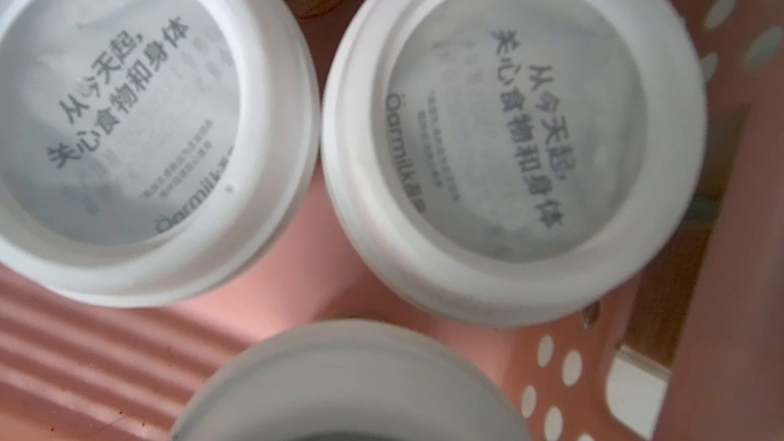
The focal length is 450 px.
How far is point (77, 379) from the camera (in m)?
0.156
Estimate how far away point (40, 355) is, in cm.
15.6
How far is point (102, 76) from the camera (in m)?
0.084
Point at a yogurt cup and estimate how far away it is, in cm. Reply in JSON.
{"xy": [123, 100], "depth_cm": 8.4}
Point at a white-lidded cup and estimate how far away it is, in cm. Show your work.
Pixel: (514, 106)
Opposite edges: (344, 228), (679, 19)
Apparent size = √((679 - 344)² + (228 - 19)²) = 395 px
Physical size ≈ 6.9 cm
Depth = focal length × physical size / apparent size = 450 × 6.9 / 395 = 7.9 cm
